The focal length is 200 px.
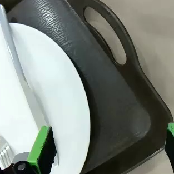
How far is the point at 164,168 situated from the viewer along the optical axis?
0.22 meters

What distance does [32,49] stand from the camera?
241mm

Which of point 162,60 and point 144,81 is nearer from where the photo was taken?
point 144,81

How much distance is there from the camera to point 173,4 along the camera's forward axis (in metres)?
0.23

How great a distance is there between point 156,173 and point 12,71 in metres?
0.22

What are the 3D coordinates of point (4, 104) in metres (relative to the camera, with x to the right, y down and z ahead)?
(-0.112, 0.025, 0.258)

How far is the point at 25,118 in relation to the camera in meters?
0.25

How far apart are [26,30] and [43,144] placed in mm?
170

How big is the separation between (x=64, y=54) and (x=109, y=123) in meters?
0.10

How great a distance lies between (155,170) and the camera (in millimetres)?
226

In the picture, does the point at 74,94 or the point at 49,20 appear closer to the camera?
the point at 74,94

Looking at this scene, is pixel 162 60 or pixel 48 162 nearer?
pixel 48 162

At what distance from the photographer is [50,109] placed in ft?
0.78

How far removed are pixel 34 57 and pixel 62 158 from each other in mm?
126

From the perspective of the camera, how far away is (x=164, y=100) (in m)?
0.23

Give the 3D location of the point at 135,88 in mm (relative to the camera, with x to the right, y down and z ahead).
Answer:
(56, 2, 229)

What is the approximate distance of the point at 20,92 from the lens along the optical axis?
0.25 metres
